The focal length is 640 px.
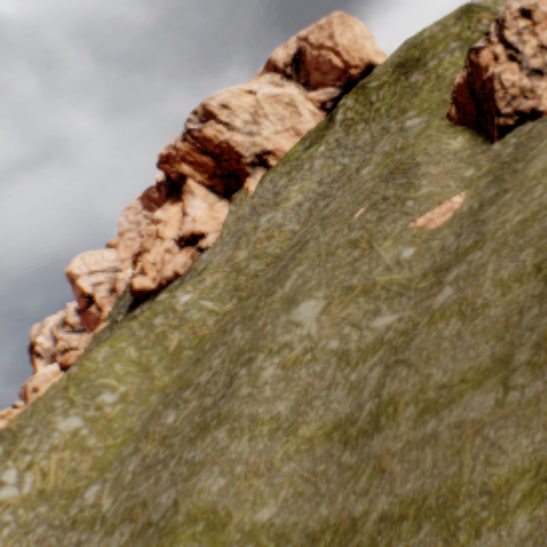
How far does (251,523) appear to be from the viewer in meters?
18.5

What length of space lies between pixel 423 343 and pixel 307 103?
49.3 metres

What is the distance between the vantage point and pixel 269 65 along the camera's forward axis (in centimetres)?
6765

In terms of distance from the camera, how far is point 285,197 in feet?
163

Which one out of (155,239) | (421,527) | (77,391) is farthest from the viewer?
(155,239)

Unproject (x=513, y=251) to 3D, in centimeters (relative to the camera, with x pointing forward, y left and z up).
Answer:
(1776, -689, 63)

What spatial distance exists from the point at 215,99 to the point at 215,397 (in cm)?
4592

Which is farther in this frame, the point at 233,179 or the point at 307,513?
the point at 233,179

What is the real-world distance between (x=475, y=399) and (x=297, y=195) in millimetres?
36147

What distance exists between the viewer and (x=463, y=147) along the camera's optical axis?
104 ft

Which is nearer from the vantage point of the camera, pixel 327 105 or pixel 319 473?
pixel 319 473

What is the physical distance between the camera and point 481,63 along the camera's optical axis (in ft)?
107

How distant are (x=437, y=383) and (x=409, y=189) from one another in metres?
16.9

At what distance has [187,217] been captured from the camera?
64.0m

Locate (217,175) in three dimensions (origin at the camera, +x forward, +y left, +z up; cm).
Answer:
(6612, 548, 1027)

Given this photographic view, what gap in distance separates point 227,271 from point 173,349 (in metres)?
8.03

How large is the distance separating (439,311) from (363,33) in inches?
2069

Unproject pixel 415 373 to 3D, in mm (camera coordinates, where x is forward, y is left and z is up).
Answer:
(17322, -3812, -2550)

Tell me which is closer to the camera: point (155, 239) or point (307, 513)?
point (307, 513)

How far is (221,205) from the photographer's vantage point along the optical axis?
64894 mm

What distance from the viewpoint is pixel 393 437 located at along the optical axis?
1579 cm

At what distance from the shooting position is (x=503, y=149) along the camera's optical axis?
1088 inches

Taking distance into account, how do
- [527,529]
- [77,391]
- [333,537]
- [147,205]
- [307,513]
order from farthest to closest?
[147,205] → [77,391] → [307,513] → [333,537] → [527,529]
